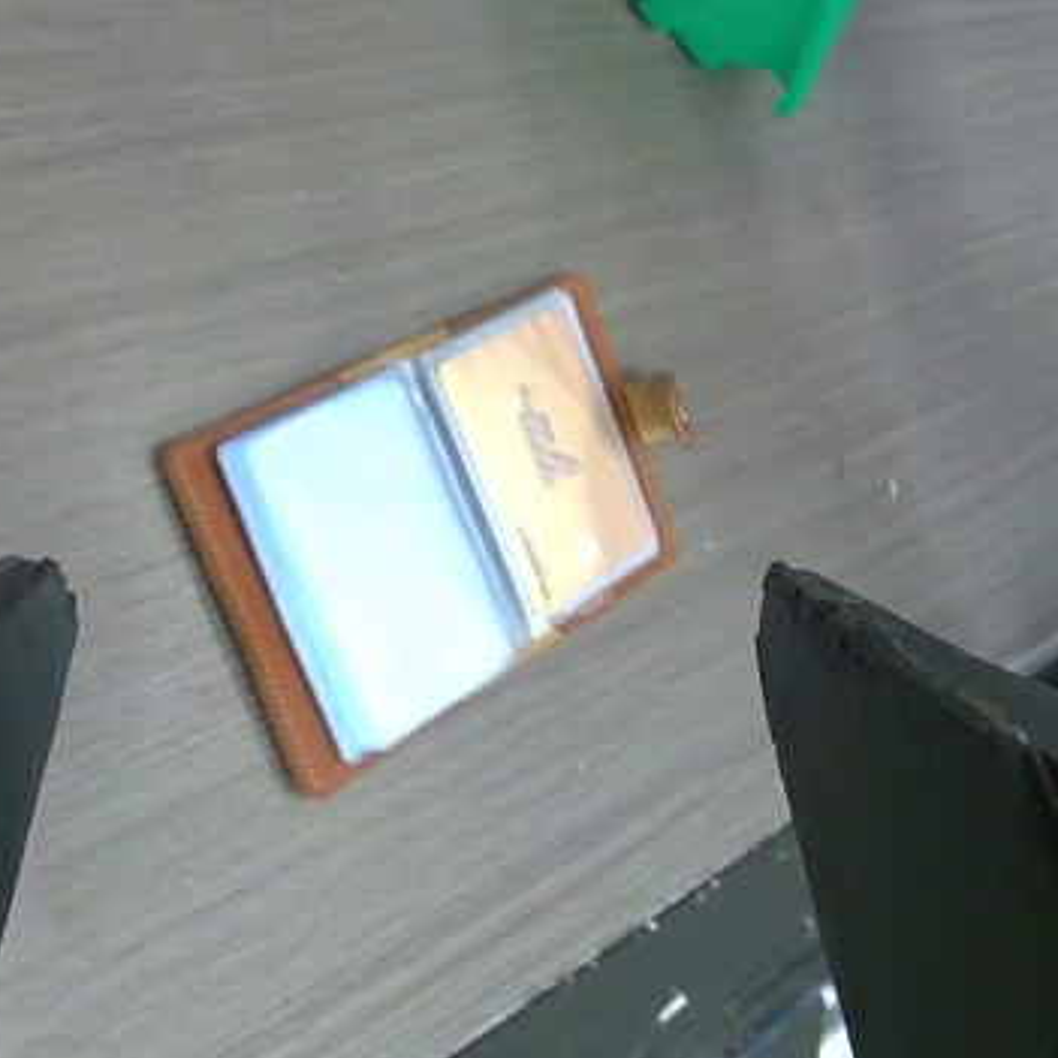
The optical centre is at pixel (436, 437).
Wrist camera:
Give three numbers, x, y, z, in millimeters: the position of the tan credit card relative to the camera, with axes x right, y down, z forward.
27, -12, 367
